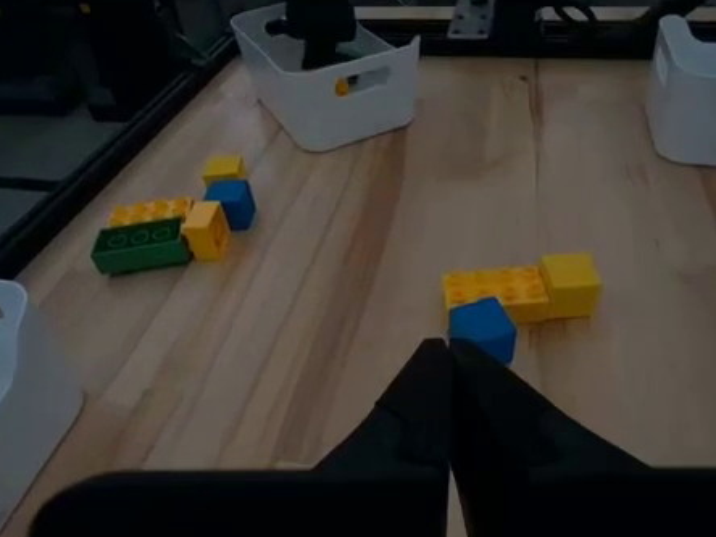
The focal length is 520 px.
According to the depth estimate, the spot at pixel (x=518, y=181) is 437 mm from the camera.
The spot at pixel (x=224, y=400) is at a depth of 312 mm.
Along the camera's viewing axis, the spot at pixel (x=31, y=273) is 419 mm out.
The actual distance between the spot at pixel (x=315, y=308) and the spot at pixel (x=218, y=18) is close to 3207 mm.
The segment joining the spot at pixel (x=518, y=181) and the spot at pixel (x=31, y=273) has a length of 394 mm.
